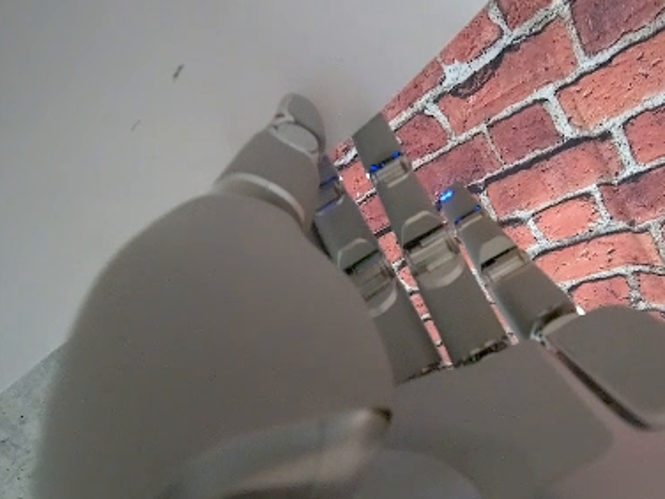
From where the picture was taken, pixel (614, 177) is about 44.0 cm away.
Going straight from pixel (402, 101) to pixel (432, 147) covers 7.4 cm.
The range from the camera to pixel (559, 246) is 54.3 cm.
